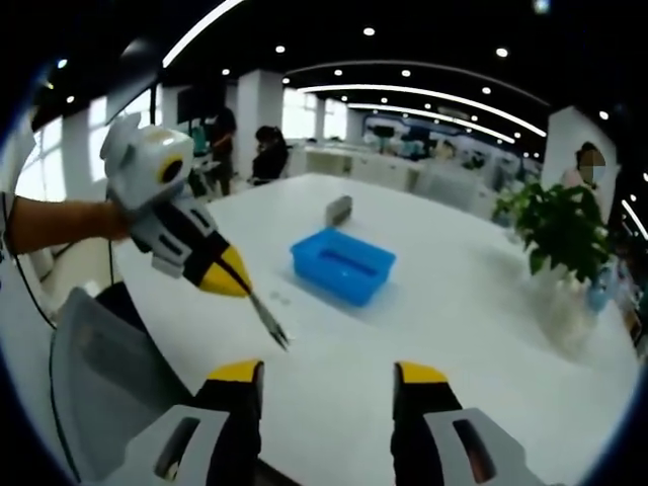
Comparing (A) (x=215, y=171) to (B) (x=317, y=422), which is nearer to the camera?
(B) (x=317, y=422)

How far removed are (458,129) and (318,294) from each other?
5974mm

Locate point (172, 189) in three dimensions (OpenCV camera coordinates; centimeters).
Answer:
(-14.0, -6.2, 15.0)

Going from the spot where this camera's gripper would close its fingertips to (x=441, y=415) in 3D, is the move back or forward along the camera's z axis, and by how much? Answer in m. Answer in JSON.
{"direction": "back", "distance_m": 0.077}

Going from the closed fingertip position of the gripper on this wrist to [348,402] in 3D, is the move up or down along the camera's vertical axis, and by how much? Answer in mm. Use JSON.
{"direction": "down", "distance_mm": 109}

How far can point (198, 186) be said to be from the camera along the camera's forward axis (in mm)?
1965

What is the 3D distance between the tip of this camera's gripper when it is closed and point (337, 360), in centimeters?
15.6

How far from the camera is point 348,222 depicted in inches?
25.34

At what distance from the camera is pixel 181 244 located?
6.37 inches

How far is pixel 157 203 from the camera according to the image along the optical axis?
0.142 meters

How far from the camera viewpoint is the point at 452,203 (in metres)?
1.393

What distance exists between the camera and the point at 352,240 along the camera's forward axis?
0.442 metres

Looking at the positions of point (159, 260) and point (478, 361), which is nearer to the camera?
point (159, 260)

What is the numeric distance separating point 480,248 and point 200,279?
2.444 ft

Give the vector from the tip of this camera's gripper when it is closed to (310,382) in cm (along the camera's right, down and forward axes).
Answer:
(-2.5, 9.2, 10.7)

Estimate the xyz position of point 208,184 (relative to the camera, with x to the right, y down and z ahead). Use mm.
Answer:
(-1321, -812, 2021)

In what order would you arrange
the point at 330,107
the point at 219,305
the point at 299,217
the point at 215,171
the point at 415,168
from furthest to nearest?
1. the point at 330,107
2. the point at 415,168
3. the point at 215,171
4. the point at 299,217
5. the point at 219,305

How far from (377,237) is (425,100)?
5.543 metres

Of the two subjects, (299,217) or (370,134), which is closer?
(299,217)

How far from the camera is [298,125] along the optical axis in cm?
476.4

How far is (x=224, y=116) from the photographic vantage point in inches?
71.63

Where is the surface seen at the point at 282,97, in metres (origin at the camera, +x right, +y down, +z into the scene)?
(-0.884, -3.219, 3.360)

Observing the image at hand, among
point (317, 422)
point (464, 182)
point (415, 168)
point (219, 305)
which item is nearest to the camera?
point (317, 422)

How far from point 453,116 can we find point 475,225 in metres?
5.326

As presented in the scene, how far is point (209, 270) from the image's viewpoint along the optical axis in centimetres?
17.4

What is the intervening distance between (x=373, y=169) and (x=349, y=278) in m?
2.602

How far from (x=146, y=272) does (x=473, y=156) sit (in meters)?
6.065
